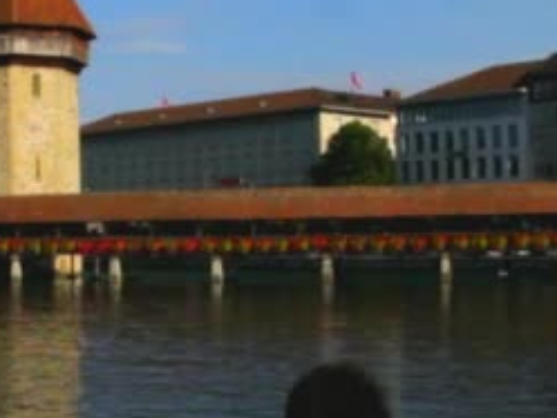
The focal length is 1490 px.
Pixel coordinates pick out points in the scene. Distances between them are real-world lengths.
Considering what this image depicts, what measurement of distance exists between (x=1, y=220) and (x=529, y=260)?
2572 cm

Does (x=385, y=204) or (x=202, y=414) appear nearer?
(x=202, y=414)

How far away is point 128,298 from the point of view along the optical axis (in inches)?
1978

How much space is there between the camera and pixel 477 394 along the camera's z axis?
68.4ft

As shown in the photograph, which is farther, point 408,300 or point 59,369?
point 408,300

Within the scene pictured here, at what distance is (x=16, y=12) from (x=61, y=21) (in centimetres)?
225

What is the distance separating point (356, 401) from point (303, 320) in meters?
33.8

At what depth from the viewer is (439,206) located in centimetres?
5985

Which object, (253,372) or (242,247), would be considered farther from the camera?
(242,247)

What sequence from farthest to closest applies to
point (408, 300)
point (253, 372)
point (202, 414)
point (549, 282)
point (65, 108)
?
point (65, 108) > point (549, 282) > point (408, 300) > point (253, 372) > point (202, 414)

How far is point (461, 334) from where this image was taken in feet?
104

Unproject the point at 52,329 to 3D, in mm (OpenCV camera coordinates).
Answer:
(-5221, 2796, 34301)

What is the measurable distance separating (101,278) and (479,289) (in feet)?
65.1

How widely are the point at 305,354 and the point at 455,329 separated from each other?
6.76 metres

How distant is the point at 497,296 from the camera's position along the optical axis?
4860cm

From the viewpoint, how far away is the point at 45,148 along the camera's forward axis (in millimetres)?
68846

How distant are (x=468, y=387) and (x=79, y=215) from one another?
1658 inches

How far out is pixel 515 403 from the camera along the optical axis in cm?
1984

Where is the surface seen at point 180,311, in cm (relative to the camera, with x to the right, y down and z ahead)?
(-278, 290, 4207)

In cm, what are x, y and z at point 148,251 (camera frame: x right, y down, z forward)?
(-539, 177, 6179)

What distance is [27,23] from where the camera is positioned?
67.8m

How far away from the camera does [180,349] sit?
28555 millimetres

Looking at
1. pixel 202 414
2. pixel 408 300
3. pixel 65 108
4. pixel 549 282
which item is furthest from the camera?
pixel 65 108
